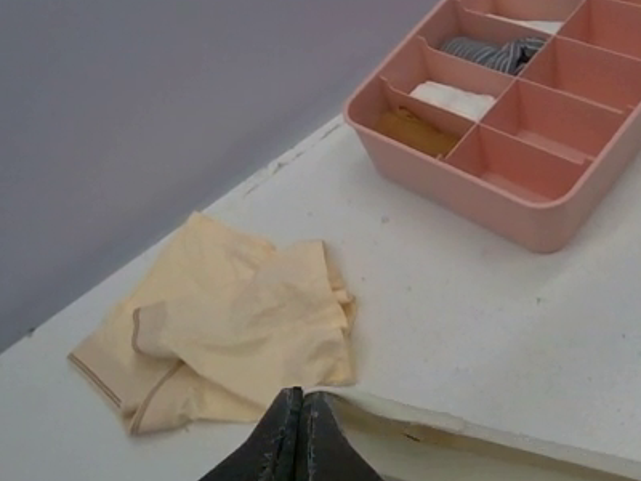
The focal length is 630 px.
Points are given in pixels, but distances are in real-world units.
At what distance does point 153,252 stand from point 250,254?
0.448 feet

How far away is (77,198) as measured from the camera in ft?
2.096

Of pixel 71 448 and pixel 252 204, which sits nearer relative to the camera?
pixel 71 448

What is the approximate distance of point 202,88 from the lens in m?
0.633

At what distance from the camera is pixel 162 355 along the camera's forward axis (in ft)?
1.882

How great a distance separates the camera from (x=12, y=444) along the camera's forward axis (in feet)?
2.029

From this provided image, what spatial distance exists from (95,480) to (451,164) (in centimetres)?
43.2

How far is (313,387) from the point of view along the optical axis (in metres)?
0.516

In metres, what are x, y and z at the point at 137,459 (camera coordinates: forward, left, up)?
(0.559, 0.167, -0.200)

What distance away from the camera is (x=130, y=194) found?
26.33 inches

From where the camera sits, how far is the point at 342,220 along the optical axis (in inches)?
24.76

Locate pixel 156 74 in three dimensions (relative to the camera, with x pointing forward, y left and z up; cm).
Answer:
(59.8, 15.3, 15.3)

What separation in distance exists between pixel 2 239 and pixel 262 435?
0.602m

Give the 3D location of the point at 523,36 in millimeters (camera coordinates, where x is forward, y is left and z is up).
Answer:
(607, -195, 195)

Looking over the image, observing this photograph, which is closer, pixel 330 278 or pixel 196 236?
pixel 330 278

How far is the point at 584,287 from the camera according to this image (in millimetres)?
503

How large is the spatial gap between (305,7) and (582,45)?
0.265 m

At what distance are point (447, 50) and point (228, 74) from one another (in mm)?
222

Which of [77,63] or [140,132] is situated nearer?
[77,63]

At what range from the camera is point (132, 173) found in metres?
0.653
